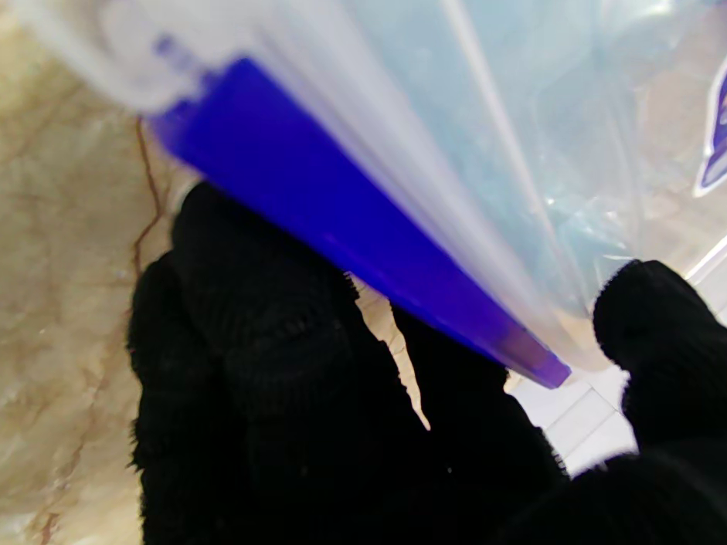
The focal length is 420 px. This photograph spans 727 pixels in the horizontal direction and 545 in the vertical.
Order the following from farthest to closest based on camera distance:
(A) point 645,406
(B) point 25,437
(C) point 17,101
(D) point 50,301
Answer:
(B) point 25,437 > (D) point 50,301 > (C) point 17,101 > (A) point 645,406

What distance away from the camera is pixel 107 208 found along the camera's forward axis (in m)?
0.106

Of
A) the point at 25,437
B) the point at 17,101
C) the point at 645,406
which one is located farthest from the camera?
the point at 25,437

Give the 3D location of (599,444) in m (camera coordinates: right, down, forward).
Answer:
(0.209, 0.152, 0.351)

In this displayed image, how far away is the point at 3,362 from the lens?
0.387 ft

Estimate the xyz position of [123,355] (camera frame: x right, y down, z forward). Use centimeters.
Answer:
(-7.2, 2.5, 13.5)

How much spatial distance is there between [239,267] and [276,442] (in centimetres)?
2.4

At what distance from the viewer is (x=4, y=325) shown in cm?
11.2

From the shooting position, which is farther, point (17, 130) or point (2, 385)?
point (2, 385)

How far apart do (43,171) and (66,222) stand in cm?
1.3

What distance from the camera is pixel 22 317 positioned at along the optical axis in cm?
11.3

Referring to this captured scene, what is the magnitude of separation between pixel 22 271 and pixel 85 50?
5.4cm

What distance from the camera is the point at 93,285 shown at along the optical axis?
0.116 metres

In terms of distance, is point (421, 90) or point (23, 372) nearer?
point (421, 90)

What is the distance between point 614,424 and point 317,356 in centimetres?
39.5

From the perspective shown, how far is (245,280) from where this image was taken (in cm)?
5.6

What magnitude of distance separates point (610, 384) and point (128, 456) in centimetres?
37.6

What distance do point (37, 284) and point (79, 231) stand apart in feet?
0.058

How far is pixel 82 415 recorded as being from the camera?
142 millimetres

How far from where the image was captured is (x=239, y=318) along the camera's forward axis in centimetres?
5.5

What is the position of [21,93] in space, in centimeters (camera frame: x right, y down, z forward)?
(-6.4, -3.4, 8.5)

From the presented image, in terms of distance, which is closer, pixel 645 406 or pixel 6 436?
pixel 645 406

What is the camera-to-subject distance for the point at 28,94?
8.6cm
